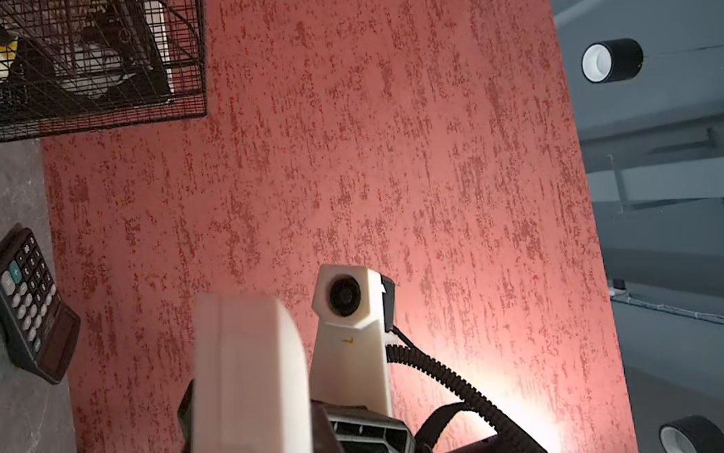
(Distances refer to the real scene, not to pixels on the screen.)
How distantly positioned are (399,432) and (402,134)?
663mm

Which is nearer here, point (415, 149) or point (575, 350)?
point (415, 149)

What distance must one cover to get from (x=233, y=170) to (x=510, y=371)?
589 millimetres

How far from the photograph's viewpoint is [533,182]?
0.925 metres

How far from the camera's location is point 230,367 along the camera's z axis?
6.7 centimetres

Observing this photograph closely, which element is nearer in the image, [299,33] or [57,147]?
[57,147]

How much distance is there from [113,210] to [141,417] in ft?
1.025

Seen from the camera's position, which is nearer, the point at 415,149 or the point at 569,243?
the point at 415,149

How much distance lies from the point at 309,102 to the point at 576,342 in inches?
24.61

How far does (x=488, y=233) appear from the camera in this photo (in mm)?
900

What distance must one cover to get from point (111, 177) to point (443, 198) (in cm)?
57.4

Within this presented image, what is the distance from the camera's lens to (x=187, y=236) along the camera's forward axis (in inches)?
28.65

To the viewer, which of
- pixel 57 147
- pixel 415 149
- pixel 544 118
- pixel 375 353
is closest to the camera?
pixel 375 353

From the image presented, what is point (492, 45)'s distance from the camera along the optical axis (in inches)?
35.12

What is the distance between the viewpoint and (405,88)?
33.14 inches

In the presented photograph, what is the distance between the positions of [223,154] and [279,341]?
28.29 inches

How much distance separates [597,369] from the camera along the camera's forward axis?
3.201ft

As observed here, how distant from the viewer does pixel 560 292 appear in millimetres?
948

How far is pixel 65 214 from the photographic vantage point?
2.172ft

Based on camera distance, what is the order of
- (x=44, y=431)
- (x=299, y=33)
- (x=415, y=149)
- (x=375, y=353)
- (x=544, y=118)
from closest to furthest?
1. (x=375, y=353)
2. (x=44, y=431)
3. (x=299, y=33)
4. (x=415, y=149)
5. (x=544, y=118)

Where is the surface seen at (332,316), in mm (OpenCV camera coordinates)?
(-19, 46, 268)

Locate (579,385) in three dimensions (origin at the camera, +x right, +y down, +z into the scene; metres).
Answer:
(0.367, 0.255, 0.966)

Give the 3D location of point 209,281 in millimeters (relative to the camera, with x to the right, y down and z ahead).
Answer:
(-254, 84, 742)
